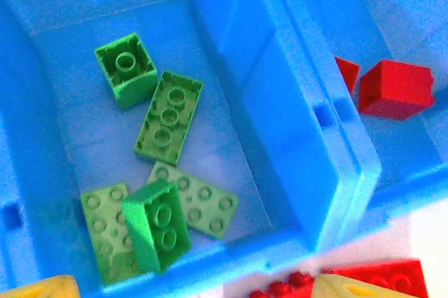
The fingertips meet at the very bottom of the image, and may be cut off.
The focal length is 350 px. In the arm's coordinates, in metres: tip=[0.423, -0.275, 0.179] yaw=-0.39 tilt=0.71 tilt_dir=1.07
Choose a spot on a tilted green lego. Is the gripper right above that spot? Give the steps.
Tilted green lego: pixel (157, 223)
Going straight down, the gripper lands at: (177, 272)
Error right in the picture ≈ -0.012 m
Error up in the picture ≈ 0.027 m
Picture right, in the arm's axes = (cos(yaw), sin(yaw)) = (cos(-0.39), sin(-0.39)) = (0.925, -0.380)
Picture up, in the arm's axes = (-sin(yaw), cos(yaw)) = (0.380, 0.925)
Move = error right * picture right + error up * picture up = -0.012 * (0.925, -0.380) + 0.027 * (0.380, 0.925) = (-0.001, 0.030) m
Goal = tip + move = (0.423, -0.275) + (-0.001, 0.030) = (0.422, -0.245) m
Length of the move = sqrt((-0.001)^2 + 0.030^2) = 0.030 m
Lined up (within 0.02 m)? 0.030 >= 0.02, so no
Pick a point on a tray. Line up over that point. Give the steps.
Tray: pixel (259, 112)
Going straight down, the gripper lands at: (177, 272)
Error right in the picture ≈ 0.051 m
Error up in the picture ≈ 0.095 m
Picture right, in the arm's axes = (cos(yaw), sin(yaw)) = (cos(-0.39), sin(-0.39)) = (0.925, -0.380)
Picture up, in the arm's axes = (-sin(yaw), cos(yaw)) = (0.380, 0.925)
Move = error right * picture right + error up * picture up = 0.051 * (0.925, -0.380) + 0.095 * (0.380, 0.925) = (0.083, 0.068) m
Goal = tip + move = (0.423, -0.275) + (0.083, 0.068) = (0.506, -0.207) m
Length of the move = sqrt(0.083^2 + 0.068^2) = 0.107 m
Lined up before the move (within 0.02 m)? 0.107 >= 0.02, so no
